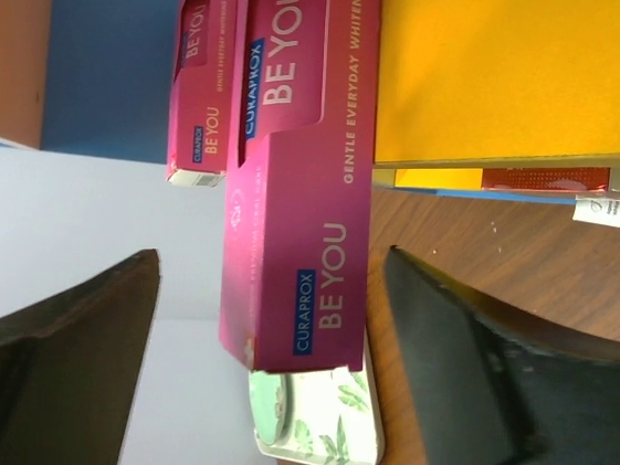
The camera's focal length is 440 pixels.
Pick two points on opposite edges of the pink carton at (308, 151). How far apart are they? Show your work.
Actual span ≈ 4.4 cm
Edge pixels: (230, 148), (371, 155)
Apparent span = √((371 - 230)² + (155 - 148)²) = 141 px
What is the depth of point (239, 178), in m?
0.132
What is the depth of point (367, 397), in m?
0.566
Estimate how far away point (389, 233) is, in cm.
55.9
